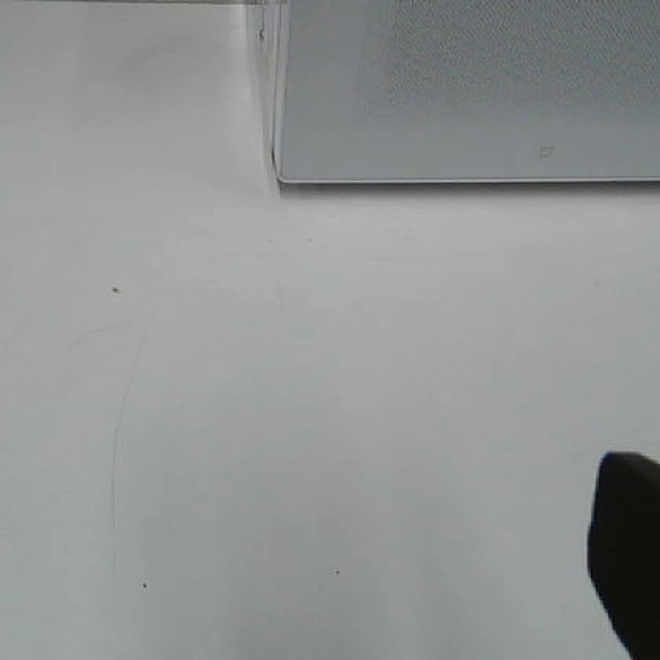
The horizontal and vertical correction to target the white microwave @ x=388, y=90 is 0.068 m to the right and 0.048 m up.
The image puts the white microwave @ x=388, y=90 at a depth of 0.471 m.
